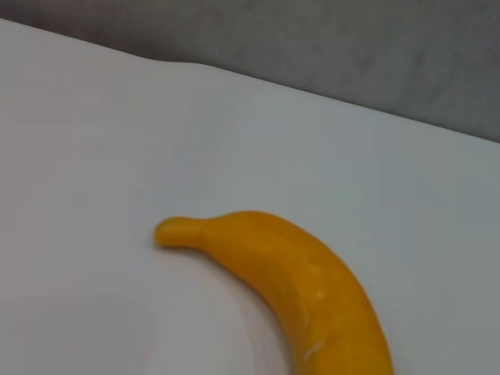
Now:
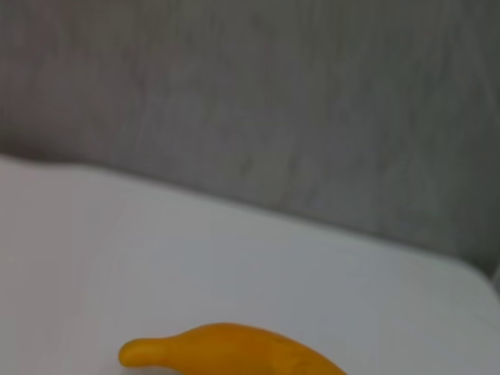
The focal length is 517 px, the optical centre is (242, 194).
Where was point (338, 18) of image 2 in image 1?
out of view
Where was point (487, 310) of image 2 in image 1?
out of view
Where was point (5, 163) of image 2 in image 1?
[126, 56]
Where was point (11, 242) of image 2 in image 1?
[142, 126]
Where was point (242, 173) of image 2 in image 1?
[359, 70]
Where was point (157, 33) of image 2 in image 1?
out of view
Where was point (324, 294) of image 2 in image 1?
[446, 192]
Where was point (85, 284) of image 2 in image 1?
[213, 167]
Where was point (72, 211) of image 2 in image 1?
[192, 102]
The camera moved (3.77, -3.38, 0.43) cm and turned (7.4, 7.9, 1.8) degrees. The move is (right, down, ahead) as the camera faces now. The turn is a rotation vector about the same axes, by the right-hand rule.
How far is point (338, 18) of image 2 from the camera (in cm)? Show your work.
In image 1: out of view, so can't triangulate
Depth ≈ 43.3 cm
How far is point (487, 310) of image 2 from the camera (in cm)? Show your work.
In image 1: out of view, so can't triangulate
Depth ≈ 48.2 cm
